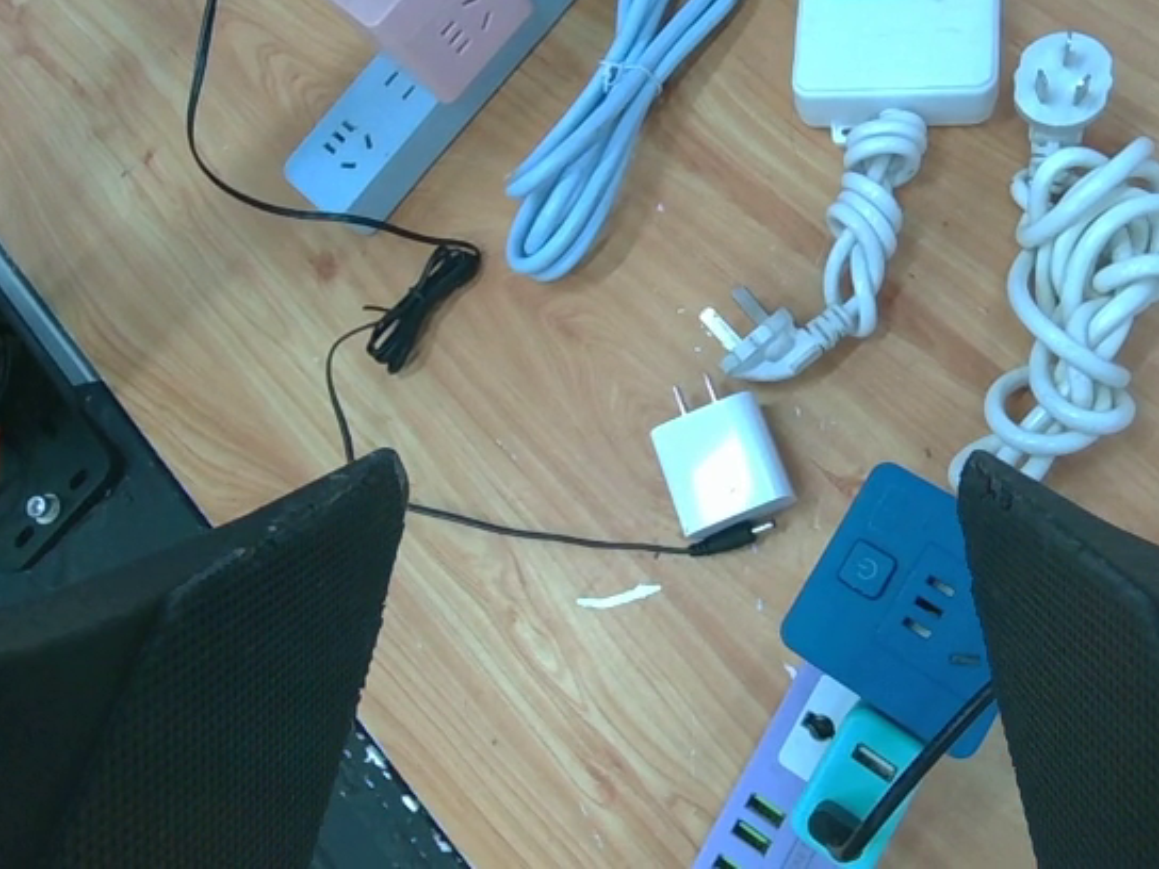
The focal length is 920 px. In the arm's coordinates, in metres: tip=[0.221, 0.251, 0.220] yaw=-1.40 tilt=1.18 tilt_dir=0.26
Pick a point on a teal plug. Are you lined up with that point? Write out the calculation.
Teal plug: at (872, 750)
Spot straight below the gripper: (818, 566)
Gap right in the image ≈ 0.021 m
Gap up in the image ≈ -0.055 m
Image right, in the arm's axes = (cos(yaw), sin(yaw)) = (cos(-1.40), sin(-1.40)) = (0.170, -0.985)
Image up, in the arm's axes = (-sin(yaw), cos(yaw)) = (0.985, 0.170)
Move = gap right * image right + gap up * image up = 0.021 * (0.170, -0.985) + (-0.055) * (0.985, 0.170) = (-0.051, -0.030) m
Goal = tip + move = (0.221, 0.251) + (-0.051, -0.030) = (0.170, 0.221) m
Length of the move = sqrt((-0.051)^2 + (-0.030)^2) = 0.059 m
Lined up (within 0.02 m)? 0.059 >= 0.02, so no
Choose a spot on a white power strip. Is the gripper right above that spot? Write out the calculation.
White power strip: at (895, 39)
Spot straight below the gripper: (818, 566)
Gap right in the image ≈ 0.041 m
Gap up in the image ≈ 0.196 m
Image right, in the arm's axes = (cos(yaw), sin(yaw)) = (cos(-1.40), sin(-1.40)) = (0.170, -0.985)
Image up, in the arm's axes = (-sin(yaw), cos(yaw)) = (0.985, 0.170)
Move = gap right * image right + gap up * image up = 0.041 * (0.170, -0.985) + 0.196 * (0.985, 0.170) = (0.200, -0.007) m
Goal = tip + move = (0.221, 0.251) + (0.200, -0.007) = (0.421, 0.244) m
Length of the move = sqrt(0.200^2 + (-0.007)^2) = 0.200 m
Lined up (within 0.02 m)? 0.200 >= 0.02, so no
